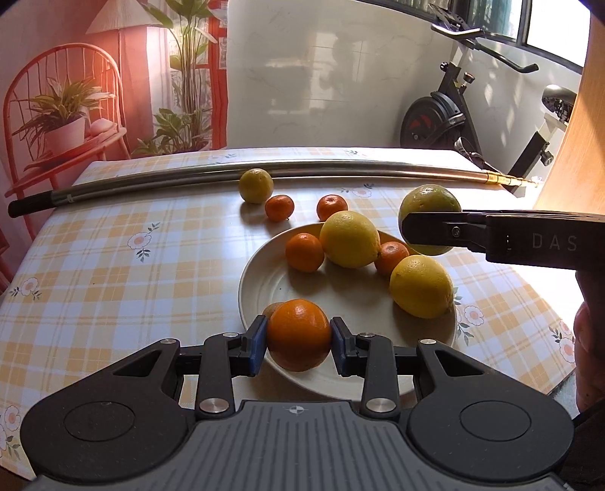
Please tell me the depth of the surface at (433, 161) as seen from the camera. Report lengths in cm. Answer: 57 cm
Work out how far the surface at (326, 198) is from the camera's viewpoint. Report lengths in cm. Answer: 34 cm
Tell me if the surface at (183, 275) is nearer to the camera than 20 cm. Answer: Nope
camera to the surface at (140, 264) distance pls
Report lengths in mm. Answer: 276 mm
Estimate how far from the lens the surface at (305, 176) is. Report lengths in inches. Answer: 17 in
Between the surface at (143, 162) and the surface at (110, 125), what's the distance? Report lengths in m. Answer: 0.44 m
